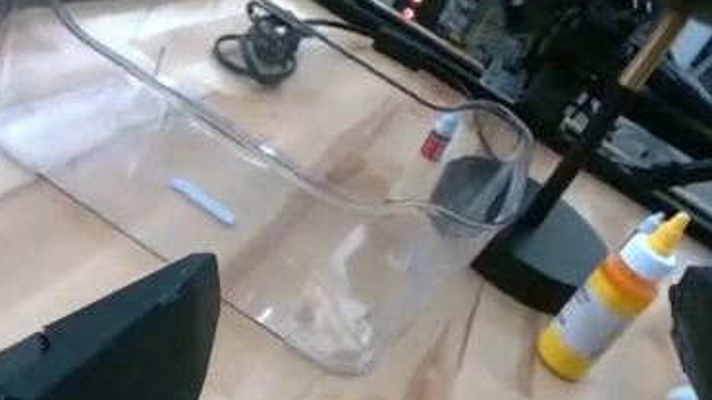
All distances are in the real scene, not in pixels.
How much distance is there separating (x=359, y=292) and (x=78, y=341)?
0.198 meters

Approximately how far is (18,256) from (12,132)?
0.068 meters

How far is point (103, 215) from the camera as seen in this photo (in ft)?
0.928

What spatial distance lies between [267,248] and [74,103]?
0.108m

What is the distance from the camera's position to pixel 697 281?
97mm

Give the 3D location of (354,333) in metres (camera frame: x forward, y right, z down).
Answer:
(0.258, 0.000, 0.054)

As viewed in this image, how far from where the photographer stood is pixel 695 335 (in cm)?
9.7

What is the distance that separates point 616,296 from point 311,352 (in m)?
0.180

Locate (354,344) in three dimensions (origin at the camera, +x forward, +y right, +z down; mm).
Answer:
(258, 0, 59)

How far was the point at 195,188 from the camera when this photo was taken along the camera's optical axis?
0.272 metres

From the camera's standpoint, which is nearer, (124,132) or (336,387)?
(336,387)

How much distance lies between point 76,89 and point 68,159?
31mm

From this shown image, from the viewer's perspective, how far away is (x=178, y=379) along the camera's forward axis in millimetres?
93

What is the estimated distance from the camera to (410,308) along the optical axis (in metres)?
0.273

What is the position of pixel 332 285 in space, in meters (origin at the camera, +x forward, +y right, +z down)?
(0.267, -0.009, 0.036)

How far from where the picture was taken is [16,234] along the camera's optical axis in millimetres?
259

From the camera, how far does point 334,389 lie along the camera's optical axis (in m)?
0.257

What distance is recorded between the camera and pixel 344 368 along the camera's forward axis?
262mm

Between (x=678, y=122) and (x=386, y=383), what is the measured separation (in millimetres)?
619
